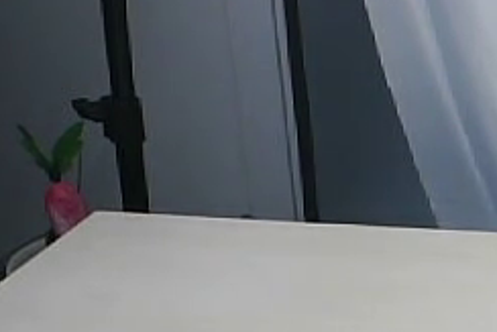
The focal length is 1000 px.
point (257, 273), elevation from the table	0.000 m
